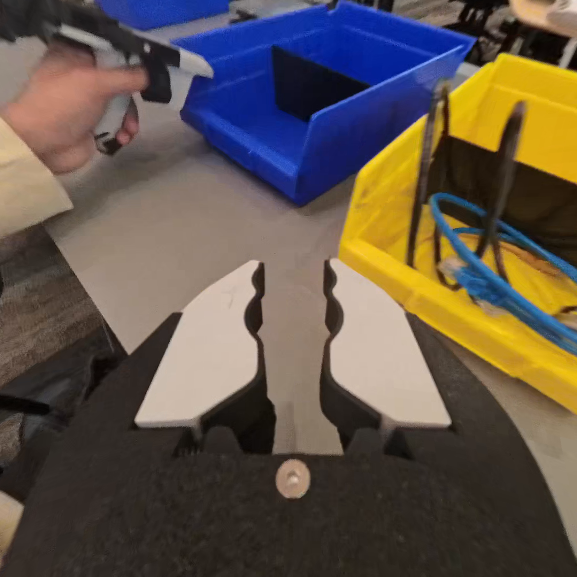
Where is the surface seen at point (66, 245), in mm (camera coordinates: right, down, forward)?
(-210, -41, 272)

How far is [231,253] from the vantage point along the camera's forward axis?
27.0 cm

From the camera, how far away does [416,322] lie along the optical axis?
0.09 meters

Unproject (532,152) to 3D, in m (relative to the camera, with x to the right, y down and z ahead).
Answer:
(0.282, -0.157, 0.313)

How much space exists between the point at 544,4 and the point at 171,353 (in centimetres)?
53.7

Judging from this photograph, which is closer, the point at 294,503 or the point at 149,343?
the point at 294,503

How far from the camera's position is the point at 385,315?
0.09 m

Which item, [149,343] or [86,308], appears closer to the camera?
[149,343]

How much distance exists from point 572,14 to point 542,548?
49.6 centimetres

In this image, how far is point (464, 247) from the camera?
16.7 cm

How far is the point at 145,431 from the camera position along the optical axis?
6.2cm

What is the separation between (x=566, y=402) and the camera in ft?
0.54

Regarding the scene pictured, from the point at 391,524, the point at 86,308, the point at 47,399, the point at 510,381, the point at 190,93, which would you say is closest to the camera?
the point at 391,524

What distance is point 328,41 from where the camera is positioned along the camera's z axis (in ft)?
1.38

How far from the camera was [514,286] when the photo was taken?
0.25 meters

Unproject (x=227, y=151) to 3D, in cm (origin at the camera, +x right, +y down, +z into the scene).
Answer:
(-6.9, -15.7, 31.9)

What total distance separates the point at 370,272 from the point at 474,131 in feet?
0.92

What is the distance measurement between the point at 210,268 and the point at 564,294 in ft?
1.05

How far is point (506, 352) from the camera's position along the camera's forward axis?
17.0 centimetres

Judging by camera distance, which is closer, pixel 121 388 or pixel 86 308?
pixel 121 388

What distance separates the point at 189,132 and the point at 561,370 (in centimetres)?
45.5

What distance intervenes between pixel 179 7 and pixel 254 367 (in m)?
0.94

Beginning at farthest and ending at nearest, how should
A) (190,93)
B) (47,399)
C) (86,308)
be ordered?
(86,308), (47,399), (190,93)
